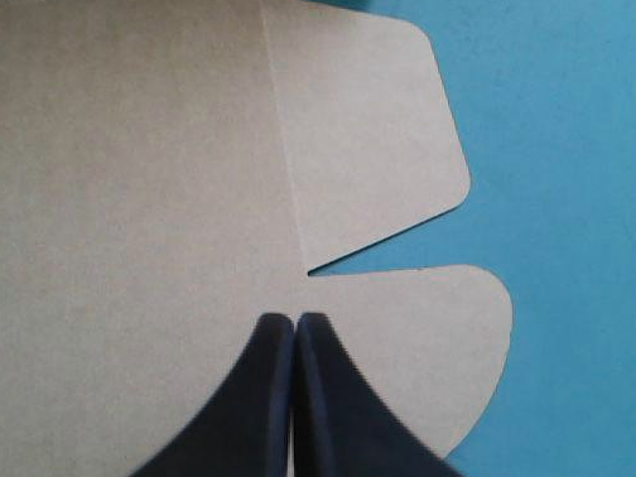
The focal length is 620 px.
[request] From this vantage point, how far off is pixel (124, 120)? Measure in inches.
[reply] roughly 12.6 in
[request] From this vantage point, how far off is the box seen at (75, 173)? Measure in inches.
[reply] roughly 12.1 in
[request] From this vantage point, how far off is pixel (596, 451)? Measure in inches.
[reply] roughly 11.8 in
